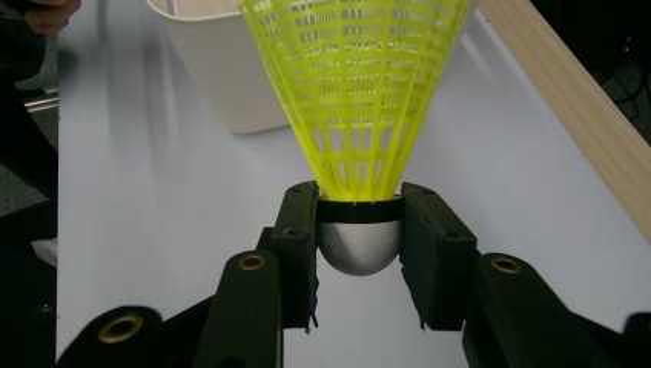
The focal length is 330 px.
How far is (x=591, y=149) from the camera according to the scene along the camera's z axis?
1.198ft

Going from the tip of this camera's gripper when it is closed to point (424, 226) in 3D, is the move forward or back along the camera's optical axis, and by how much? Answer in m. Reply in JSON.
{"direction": "back", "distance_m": 0.032}

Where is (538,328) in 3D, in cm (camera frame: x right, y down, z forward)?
(3.3, 2.2, 5.1)

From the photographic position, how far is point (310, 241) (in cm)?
7.4

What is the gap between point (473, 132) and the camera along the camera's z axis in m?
0.344

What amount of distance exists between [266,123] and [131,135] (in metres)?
0.142

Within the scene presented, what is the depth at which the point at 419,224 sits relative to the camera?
84 millimetres

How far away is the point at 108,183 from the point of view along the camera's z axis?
1.040 ft

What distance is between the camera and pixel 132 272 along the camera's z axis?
284 mm

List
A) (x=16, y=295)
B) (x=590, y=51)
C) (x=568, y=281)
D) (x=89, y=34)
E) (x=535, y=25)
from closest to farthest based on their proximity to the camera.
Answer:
(x=568, y=281)
(x=16, y=295)
(x=89, y=34)
(x=535, y=25)
(x=590, y=51)

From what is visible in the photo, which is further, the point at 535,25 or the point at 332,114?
the point at 535,25

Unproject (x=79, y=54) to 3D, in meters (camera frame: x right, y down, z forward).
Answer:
(-0.281, -0.150, 0.379)

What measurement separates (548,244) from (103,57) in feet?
1.649

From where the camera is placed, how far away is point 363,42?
2.85 inches

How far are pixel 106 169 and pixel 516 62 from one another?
0.458 meters

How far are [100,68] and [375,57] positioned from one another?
41.0cm

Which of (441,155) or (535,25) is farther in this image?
(535,25)

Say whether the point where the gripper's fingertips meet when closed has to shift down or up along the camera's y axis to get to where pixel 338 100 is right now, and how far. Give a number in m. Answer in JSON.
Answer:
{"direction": "up", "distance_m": 0.028}

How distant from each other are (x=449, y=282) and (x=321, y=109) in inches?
1.95

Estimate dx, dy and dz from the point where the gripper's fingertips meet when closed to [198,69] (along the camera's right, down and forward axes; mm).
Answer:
(-101, -93, 130)

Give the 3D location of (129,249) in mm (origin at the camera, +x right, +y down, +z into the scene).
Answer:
(-171, 57, 292)

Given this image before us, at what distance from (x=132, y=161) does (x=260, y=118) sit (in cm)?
13.5

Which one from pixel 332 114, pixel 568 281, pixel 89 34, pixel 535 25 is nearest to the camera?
pixel 332 114

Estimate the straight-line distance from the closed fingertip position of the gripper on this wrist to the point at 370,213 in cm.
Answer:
2.3

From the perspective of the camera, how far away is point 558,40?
433 millimetres

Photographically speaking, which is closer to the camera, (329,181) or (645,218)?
(329,181)

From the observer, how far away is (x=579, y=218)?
0.308m
